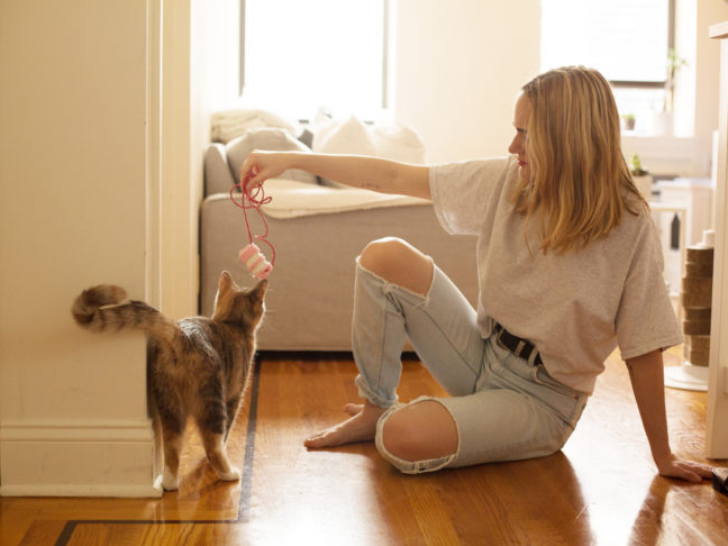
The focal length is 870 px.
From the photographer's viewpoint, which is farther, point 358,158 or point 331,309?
point 331,309

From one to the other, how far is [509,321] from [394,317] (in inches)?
9.6

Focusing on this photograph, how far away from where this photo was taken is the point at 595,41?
555cm

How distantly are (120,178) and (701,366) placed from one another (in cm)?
192

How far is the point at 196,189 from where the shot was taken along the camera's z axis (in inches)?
116

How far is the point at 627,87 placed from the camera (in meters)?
5.62

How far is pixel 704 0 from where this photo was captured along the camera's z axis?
17.3 feet

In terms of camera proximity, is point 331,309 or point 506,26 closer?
point 331,309

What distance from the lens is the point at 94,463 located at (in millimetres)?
1565

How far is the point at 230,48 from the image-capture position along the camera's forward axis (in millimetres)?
4754

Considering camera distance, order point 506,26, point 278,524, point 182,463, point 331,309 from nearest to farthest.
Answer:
point 278,524
point 182,463
point 331,309
point 506,26

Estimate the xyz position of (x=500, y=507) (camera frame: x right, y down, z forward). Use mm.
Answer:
(246, 421, 1563)

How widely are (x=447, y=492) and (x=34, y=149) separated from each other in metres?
0.97

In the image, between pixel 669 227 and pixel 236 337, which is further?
pixel 669 227

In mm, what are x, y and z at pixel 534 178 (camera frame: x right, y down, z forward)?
(323, -180, 1649)

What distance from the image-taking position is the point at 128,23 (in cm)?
149

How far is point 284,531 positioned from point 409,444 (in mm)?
348

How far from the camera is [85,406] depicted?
1.57 metres

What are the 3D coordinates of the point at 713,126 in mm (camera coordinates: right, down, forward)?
(2144, -898, 5324)

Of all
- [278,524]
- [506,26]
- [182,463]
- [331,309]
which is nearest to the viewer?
[278,524]

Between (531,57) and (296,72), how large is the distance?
137 cm

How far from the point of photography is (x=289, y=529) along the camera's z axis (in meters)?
1.44

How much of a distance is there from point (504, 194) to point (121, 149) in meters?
0.74
